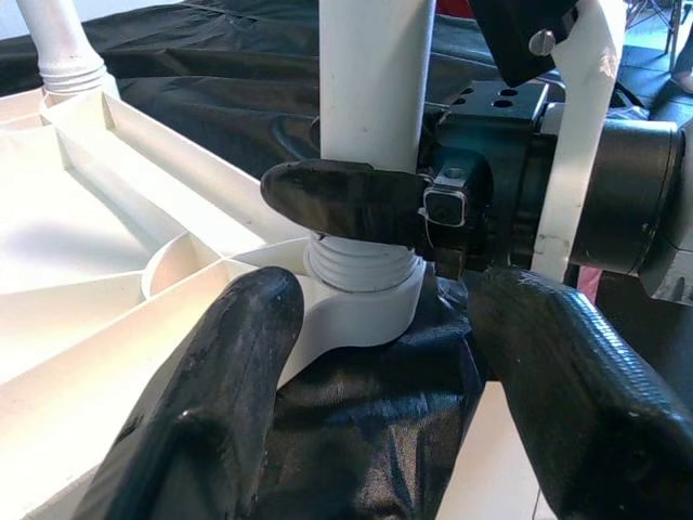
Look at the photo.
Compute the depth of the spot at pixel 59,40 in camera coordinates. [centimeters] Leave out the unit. 30.0
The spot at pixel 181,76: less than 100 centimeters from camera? Yes.
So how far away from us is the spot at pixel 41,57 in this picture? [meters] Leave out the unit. 0.305
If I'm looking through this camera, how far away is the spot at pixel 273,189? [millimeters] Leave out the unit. 146
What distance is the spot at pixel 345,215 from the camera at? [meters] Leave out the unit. 0.139
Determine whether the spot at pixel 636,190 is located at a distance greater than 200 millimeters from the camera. No.
